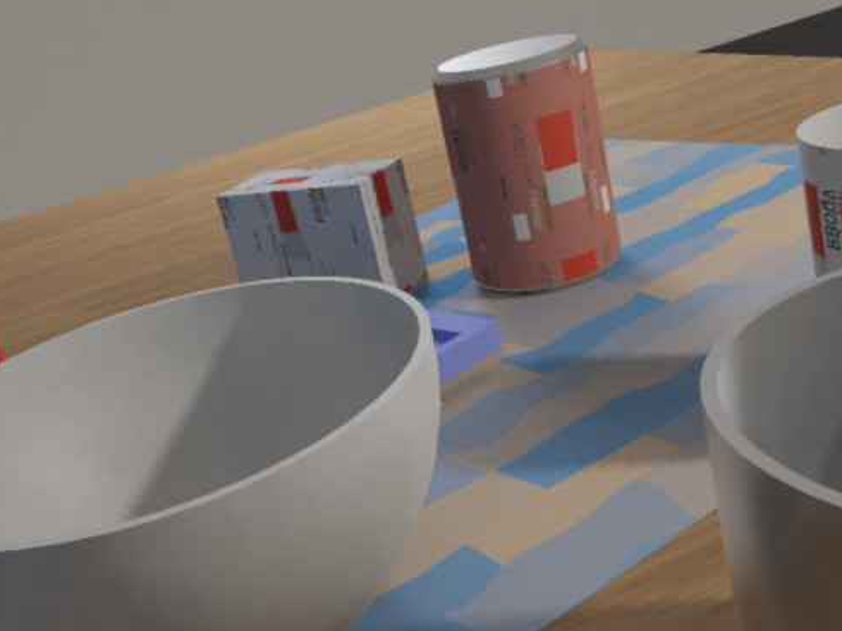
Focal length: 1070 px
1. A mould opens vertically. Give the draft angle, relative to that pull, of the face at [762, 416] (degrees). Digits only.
1
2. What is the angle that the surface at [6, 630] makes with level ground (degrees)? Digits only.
77
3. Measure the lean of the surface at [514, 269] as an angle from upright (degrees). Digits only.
0
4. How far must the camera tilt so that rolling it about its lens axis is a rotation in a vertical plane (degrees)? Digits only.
20
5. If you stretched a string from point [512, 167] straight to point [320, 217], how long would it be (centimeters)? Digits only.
11
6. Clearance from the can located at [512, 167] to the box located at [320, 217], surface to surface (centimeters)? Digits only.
3
